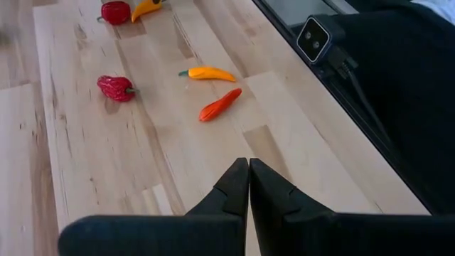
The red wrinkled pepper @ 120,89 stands 2 cm high.
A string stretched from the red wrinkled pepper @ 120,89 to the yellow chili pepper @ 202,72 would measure 9 cm.
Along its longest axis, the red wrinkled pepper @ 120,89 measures 4 cm.
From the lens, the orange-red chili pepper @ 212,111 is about 25 cm away.
